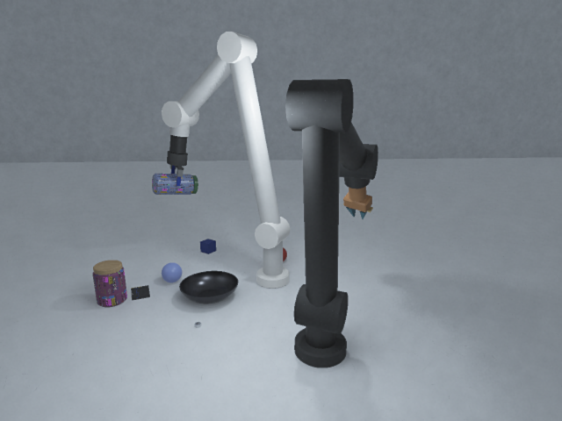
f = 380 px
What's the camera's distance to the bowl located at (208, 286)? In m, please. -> 1.23 meters
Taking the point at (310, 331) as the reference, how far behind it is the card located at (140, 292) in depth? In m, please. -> 0.33 meters
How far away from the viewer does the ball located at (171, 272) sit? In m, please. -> 1.24 meters
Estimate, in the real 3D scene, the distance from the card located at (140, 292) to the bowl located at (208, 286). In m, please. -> 0.21 meters
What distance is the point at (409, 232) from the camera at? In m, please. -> 1.76 meters
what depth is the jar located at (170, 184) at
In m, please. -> 1.31 meters
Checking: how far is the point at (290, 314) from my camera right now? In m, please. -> 1.08 meters
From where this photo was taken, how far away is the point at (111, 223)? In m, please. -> 1.89 meters
